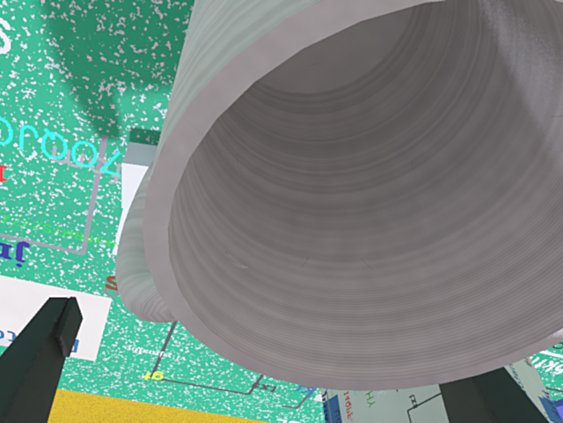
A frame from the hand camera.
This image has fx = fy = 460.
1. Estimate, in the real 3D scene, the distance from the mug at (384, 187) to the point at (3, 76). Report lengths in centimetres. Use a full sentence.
The segment joining the mug at (384, 187) and the point at (3, 76) has a length of 13.2 centimeters.
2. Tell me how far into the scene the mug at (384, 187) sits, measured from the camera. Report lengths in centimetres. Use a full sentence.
The camera sees the mug at (384, 187) at a depth of 11.7 centimeters.
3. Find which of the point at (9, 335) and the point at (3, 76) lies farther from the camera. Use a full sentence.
Depth comparison of the point at (9, 335) and the point at (3, 76): the farther is the point at (9, 335).
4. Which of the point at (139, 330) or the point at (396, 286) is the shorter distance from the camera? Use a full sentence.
Checking the point at (139, 330) against the point at (396, 286), the one with less depth is the point at (396, 286).
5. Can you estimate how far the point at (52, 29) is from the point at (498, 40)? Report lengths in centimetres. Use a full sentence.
A string stretched from the point at (498, 40) to the point at (52, 29) would measure 12.9 centimeters.
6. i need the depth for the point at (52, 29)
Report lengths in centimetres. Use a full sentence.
Relative to the camera, the point at (52, 29) sits at a depth of 14.4 centimeters.
